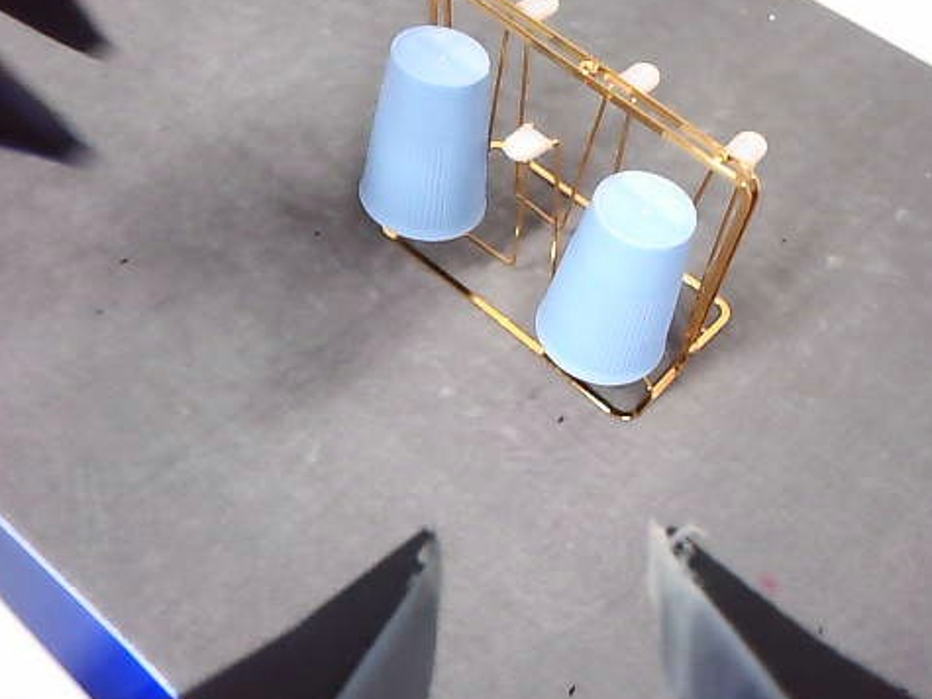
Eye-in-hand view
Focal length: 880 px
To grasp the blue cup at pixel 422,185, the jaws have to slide left.
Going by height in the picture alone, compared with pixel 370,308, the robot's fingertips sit lower.
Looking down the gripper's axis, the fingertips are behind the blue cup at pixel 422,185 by 41 centimetres.
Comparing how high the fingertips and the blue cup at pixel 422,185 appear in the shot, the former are lower.
